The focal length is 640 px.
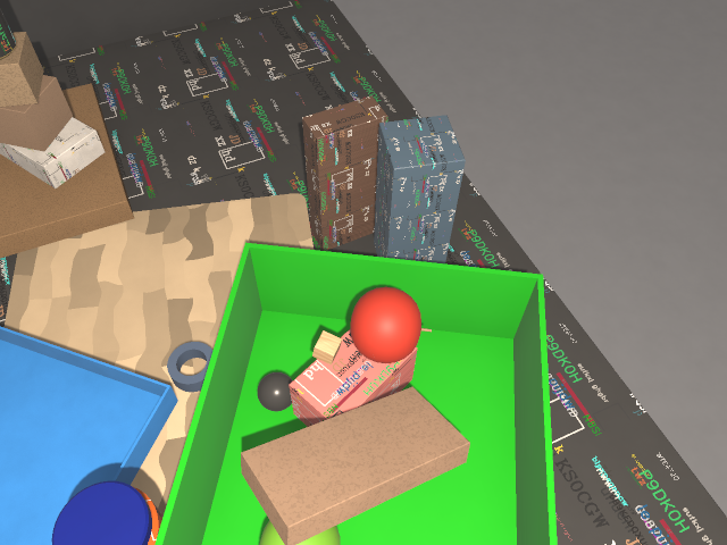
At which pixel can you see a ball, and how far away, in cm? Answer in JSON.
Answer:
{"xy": [275, 392], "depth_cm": 64.2}

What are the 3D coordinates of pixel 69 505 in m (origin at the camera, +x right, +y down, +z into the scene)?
(-0.229, 0.182, 0.499)

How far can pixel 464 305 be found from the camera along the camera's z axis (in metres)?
0.69

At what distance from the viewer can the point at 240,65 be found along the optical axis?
3.356 ft

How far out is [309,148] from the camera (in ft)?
2.25

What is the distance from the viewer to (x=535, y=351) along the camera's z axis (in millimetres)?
607

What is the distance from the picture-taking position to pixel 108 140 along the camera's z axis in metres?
0.86

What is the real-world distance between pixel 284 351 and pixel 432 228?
0.695ft

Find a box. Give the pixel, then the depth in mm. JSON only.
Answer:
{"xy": [28, 118], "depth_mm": 753}

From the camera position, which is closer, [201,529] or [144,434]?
[201,529]

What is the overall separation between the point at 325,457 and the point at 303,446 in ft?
0.07

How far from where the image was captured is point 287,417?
667 mm

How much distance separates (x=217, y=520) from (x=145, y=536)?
12.3 cm

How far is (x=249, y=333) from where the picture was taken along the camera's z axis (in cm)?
69.1

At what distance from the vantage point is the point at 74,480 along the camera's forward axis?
0.62m

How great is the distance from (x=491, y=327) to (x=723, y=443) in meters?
1.01

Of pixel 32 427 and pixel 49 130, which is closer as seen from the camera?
pixel 32 427

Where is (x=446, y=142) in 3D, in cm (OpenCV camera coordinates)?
(8.3, -12.9, 63.8)

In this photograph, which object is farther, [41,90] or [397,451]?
[41,90]
